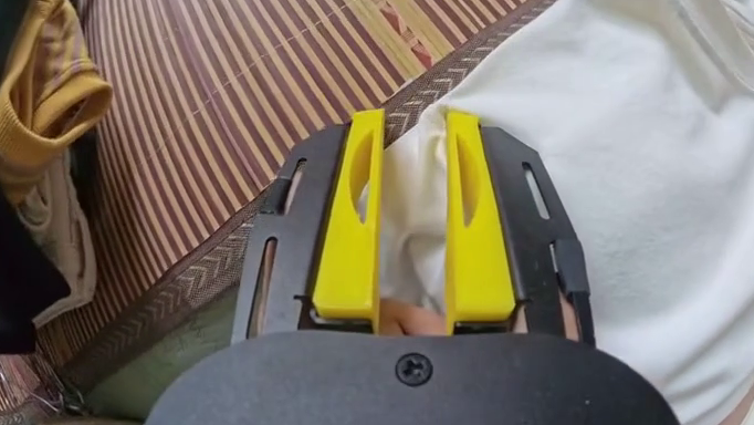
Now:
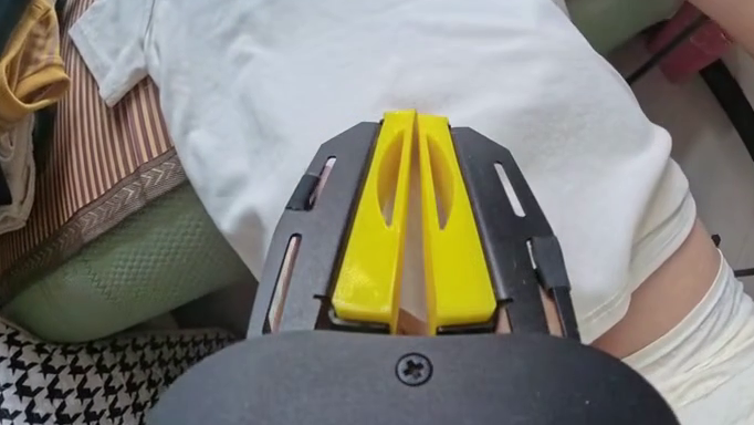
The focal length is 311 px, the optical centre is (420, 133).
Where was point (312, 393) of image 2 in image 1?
on the gripper
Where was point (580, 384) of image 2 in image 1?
on the gripper
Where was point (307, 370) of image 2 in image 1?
on the gripper
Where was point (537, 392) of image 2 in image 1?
on the gripper
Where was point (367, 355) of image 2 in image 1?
on the gripper
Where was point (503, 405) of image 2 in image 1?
on the gripper
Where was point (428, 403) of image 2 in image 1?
on the gripper
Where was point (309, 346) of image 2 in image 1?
on the gripper
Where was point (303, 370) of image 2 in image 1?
on the gripper
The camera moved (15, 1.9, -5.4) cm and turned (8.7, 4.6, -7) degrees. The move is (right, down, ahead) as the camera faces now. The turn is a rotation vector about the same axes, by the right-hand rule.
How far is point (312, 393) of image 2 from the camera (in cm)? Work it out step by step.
In image 1: it moves with the camera, so can't triangulate
Estimated depth ~ 4.1 cm
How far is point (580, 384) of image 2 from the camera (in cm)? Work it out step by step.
In image 1: it moves with the camera, so can't triangulate
Estimated depth ~ 4.2 cm
